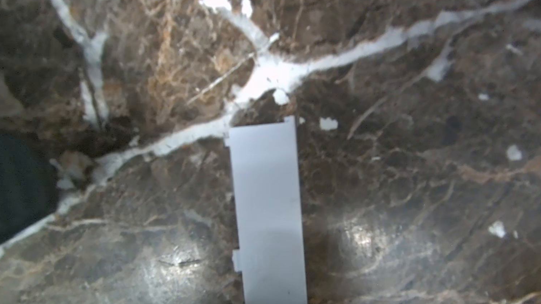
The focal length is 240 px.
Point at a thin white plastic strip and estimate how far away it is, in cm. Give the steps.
Pixel: (269, 258)
Edges: (236, 254), (303, 249)
Size in pixels = √((303 − 236)² + (254 − 249)²) = 67 px
Actual size ≈ 2.6 cm
Distance from the camera = focal length × actual size ÷ size in pixels = 240 × 2.6 ÷ 67 = 9.3 cm
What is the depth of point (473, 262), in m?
0.092
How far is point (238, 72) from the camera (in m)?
0.089
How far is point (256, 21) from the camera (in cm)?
8.6
